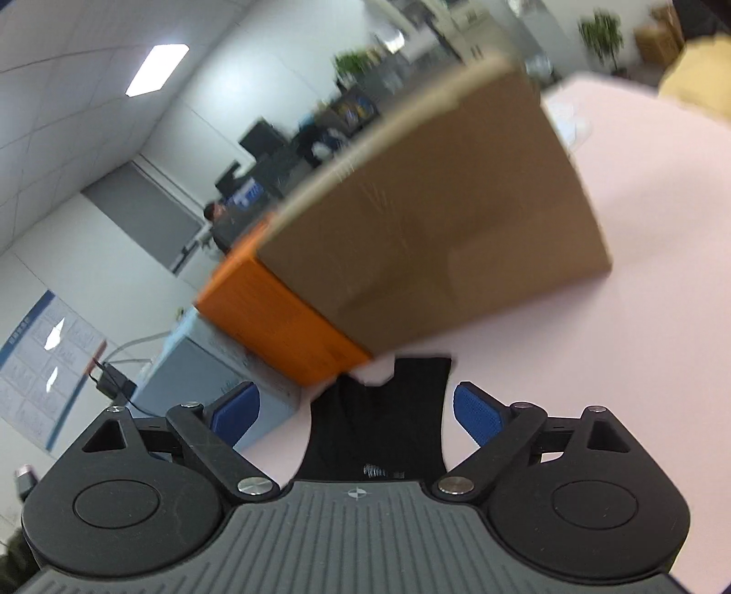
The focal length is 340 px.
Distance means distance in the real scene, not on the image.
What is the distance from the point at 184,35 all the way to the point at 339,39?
155.1cm

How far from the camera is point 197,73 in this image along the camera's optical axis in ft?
9.291

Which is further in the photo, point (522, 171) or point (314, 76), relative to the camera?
point (314, 76)

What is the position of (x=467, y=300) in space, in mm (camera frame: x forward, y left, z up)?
(457, -162, 3)

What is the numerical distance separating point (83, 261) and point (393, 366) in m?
3.404

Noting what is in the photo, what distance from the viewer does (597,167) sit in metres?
0.437

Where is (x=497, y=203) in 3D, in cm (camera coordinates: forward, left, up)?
(34.0, -16.1, 11.0)

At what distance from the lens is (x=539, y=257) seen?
0.377 m

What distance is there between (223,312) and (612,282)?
2.033 ft

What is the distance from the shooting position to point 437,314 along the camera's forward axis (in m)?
0.490

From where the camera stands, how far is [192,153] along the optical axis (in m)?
3.467

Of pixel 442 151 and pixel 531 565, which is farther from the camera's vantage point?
pixel 442 151

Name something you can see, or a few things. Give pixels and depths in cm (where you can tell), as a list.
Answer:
- person (213, 211)
- orange box (279, 320): 57.9 cm
- yellow cloth (699, 78)
- black garment (379, 425): 49.1 cm
- table (617, 320): 30.7 cm
- brown cardboard box (439, 220): 37.3 cm

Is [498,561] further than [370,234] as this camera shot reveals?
No

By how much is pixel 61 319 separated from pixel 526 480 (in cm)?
321.1

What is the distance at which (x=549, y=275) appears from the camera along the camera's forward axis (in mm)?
391

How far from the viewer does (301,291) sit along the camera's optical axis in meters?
0.519

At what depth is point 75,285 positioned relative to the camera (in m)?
2.363
